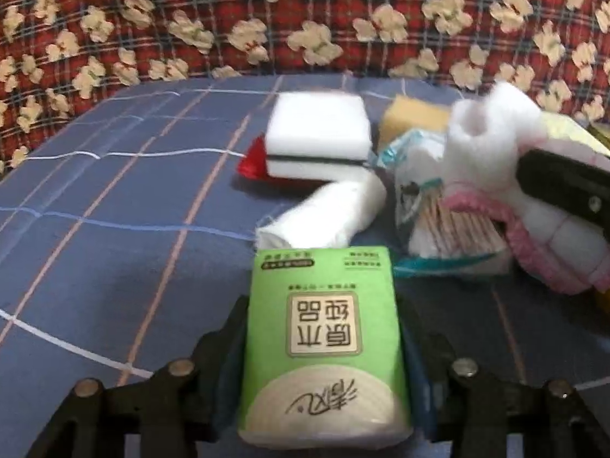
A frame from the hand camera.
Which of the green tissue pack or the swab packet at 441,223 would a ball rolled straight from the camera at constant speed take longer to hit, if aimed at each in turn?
the swab packet
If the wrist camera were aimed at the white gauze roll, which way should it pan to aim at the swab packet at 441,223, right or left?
right
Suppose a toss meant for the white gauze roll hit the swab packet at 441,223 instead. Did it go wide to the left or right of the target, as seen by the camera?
right
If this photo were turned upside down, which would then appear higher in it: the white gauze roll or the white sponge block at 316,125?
the white gauze roll
